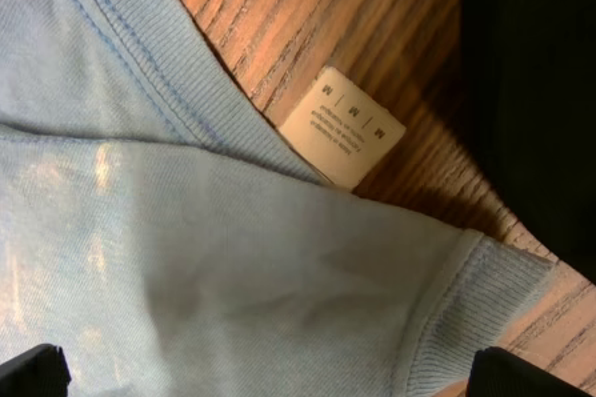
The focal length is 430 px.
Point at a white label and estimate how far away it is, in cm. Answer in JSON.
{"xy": [342, 131], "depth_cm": 11.3}
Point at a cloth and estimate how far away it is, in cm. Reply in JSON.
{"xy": [90, 213], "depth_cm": 13.2}
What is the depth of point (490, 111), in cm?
10.2
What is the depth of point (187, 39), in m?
0.112
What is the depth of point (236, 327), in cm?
13.2
